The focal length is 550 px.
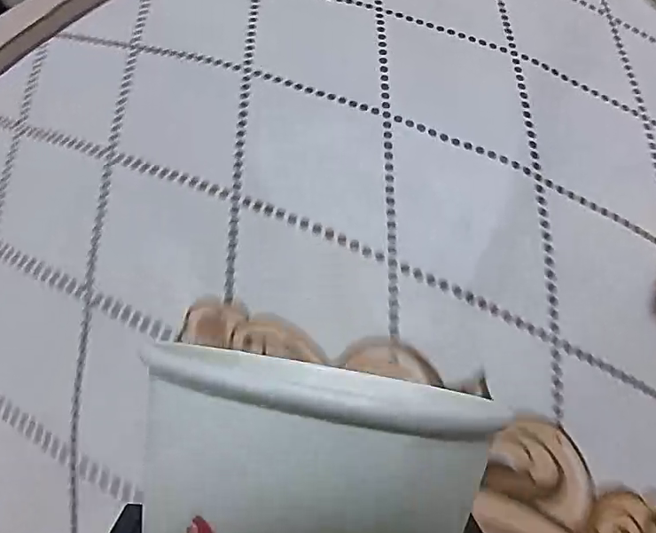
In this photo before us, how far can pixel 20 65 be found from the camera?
258mm

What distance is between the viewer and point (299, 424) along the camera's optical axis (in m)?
0.074

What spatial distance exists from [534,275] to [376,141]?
8.1 centimetres

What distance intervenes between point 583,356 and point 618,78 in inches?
5.41

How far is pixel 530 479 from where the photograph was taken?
169mm

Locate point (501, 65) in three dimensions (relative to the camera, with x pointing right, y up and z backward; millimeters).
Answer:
(78, 94, -227)

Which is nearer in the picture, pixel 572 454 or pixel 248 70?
pixel 572 454

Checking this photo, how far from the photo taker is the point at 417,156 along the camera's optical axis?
0.214 meters

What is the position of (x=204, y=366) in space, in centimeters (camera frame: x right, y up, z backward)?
(-1.8, -1.5, -7.8)

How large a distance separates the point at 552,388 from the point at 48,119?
25.6cm

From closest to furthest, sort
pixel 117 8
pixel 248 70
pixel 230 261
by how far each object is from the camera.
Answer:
pixel 230 261
pixel 248 70
pixel 117 8

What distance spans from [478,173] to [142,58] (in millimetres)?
167

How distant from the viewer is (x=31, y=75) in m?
0.253

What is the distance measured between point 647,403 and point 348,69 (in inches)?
7.19

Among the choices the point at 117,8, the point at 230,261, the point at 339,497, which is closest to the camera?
the point at 339,497

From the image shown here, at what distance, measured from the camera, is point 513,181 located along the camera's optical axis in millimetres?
207

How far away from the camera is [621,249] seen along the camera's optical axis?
19.5cm

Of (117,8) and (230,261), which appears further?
(117,8)

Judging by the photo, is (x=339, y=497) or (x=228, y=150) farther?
(x=228, y=150)

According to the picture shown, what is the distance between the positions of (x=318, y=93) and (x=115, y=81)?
0.101 meters

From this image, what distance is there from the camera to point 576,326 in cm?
18.6

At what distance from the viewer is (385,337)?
0.624ft

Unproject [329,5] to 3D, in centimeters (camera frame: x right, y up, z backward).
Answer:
(0.2, 12.9, -24.6)
